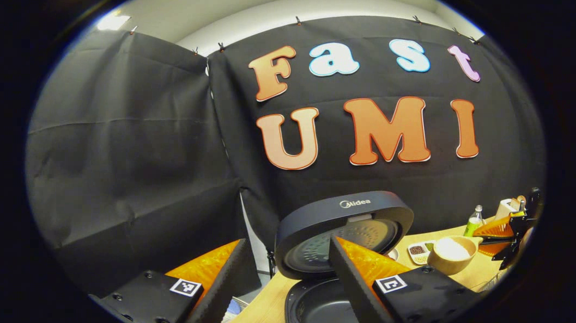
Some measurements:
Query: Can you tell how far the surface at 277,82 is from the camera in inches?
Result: 32.2
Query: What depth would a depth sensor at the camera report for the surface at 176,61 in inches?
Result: 26.9
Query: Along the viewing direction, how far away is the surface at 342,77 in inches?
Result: 26.5
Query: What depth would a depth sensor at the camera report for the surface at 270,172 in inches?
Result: 37.3
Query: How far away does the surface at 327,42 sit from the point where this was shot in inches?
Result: 26.3
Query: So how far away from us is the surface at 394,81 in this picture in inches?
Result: 22.5
